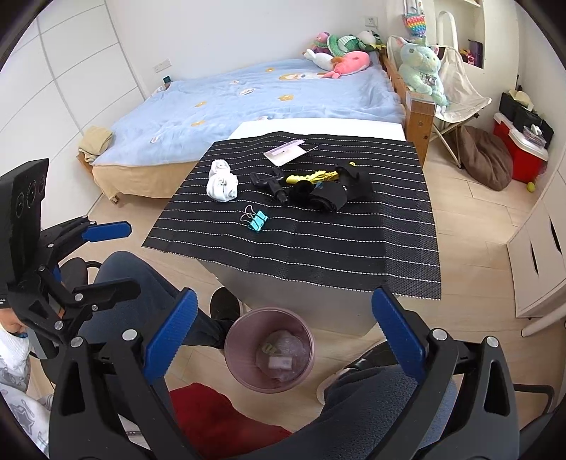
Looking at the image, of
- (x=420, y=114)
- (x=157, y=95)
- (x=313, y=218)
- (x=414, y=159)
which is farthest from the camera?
(x=157, y=95)

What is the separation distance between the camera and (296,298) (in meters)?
0.434

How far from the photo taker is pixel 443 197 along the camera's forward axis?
32.19 inches

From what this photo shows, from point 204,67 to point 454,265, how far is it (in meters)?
2.194

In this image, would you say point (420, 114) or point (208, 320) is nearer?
point (420, 114)

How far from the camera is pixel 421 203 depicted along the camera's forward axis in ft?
0.831

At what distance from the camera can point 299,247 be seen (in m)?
0.253

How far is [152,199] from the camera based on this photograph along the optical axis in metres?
1.228

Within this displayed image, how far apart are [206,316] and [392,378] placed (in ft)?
1.405

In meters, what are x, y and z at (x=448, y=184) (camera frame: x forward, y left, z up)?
(0.857, -0.839, 0.228)

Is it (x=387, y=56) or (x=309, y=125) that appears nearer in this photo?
(x=309, y=125)

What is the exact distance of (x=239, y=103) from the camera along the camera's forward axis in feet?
2.762

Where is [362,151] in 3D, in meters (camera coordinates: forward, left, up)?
(0.340, -0.136, 0.134)

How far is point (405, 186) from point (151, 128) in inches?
50.10

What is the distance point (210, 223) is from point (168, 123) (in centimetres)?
94.7

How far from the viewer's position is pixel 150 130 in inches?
37.75

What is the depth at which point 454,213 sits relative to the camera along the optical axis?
2.475 ft
